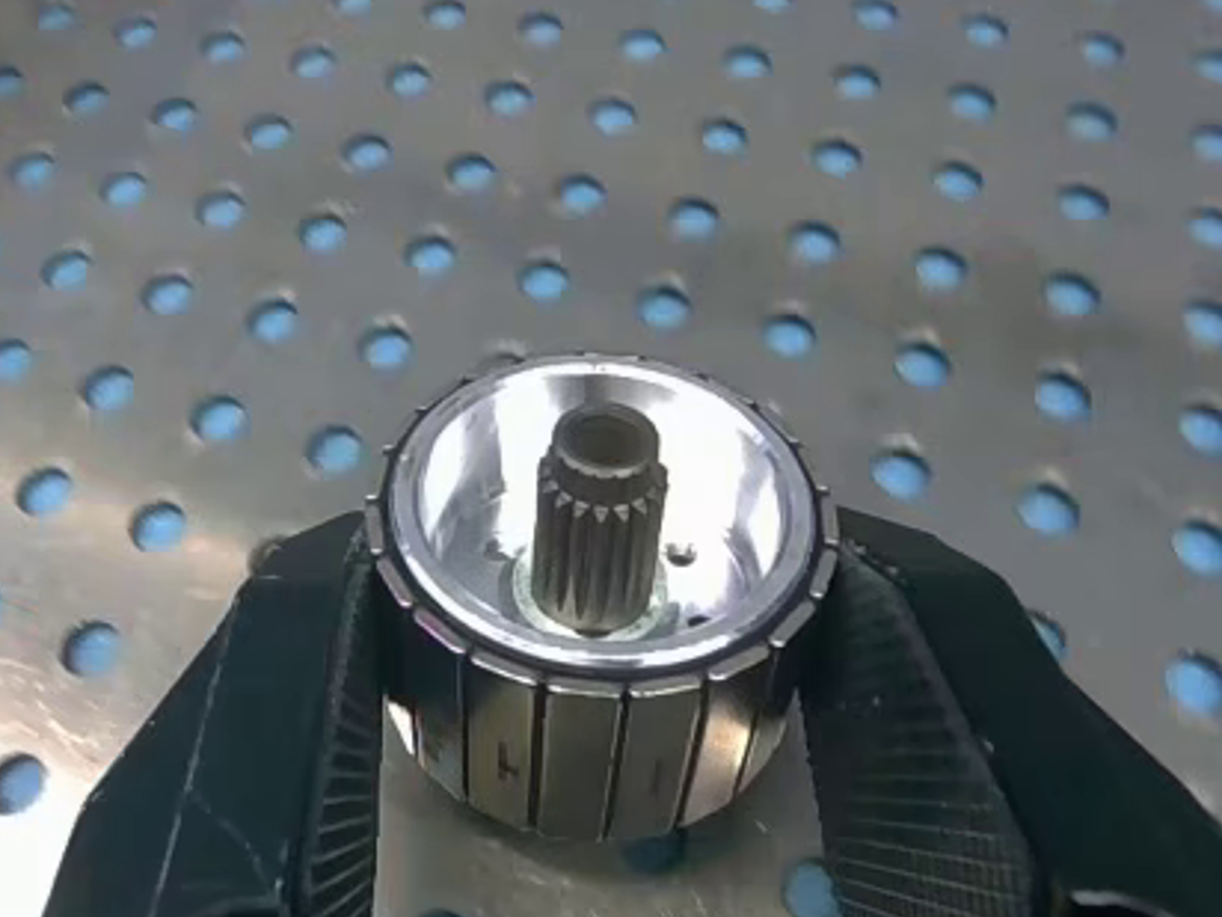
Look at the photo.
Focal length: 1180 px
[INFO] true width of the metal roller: 3.3cm
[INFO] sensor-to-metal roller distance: 9.0cm
